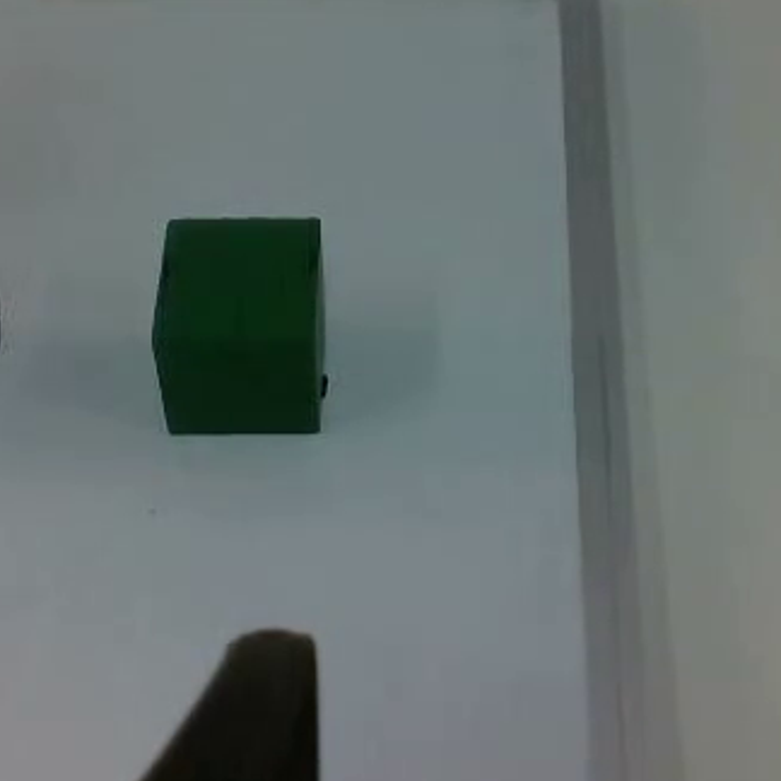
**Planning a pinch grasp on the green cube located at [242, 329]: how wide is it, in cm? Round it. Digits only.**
5

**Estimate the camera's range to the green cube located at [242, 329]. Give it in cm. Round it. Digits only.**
44

